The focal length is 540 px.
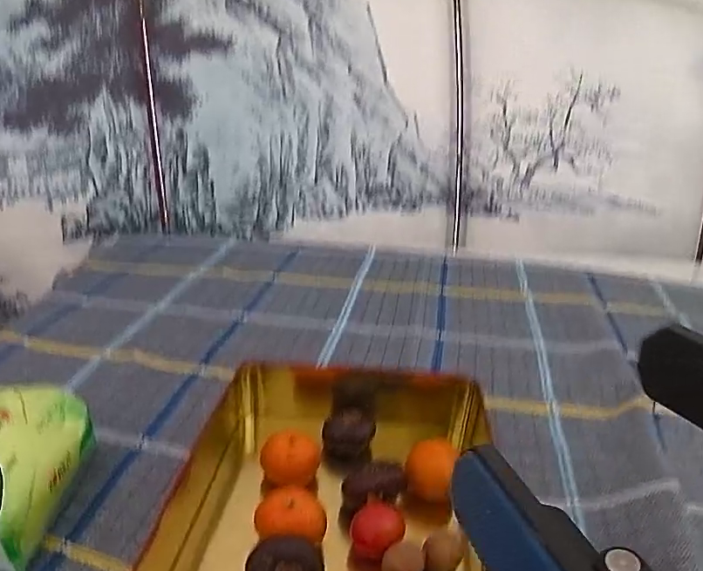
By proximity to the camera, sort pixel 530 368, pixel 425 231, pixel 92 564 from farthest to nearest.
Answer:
1. pixel 425 231
2. pixel 530 368
3. pixel 92 564

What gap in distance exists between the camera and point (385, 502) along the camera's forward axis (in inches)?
11.93

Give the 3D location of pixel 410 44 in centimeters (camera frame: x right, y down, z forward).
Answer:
(10.6, -36.9, 77.7)

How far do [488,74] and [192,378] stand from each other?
25.71 inches

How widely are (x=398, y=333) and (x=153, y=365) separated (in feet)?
0.785

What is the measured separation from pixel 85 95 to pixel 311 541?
31.07 inches

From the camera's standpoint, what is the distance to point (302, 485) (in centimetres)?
33.9

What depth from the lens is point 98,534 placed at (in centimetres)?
27.8

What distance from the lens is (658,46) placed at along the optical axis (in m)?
0.739

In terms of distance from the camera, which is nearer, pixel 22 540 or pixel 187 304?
pixel 22 540

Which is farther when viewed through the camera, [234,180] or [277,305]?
[234,180]

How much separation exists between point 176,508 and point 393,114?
700 millimetres

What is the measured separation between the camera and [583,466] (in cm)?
35.7

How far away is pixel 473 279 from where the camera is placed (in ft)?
2.202

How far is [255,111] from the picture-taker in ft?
2.635

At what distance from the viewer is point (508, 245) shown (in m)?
0.899

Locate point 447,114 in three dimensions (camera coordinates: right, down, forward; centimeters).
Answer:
(16.3, -26.9, 82.4)

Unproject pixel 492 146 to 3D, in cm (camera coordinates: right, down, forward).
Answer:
(23.7, -22.2, 84.2)

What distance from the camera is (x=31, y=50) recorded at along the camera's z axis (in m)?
0.718

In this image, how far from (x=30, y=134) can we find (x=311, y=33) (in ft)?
1.669

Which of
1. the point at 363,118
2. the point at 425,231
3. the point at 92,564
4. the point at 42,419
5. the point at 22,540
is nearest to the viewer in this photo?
the point at 22,540

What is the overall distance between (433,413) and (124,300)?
15.57 inches

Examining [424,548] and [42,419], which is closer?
[424,548]
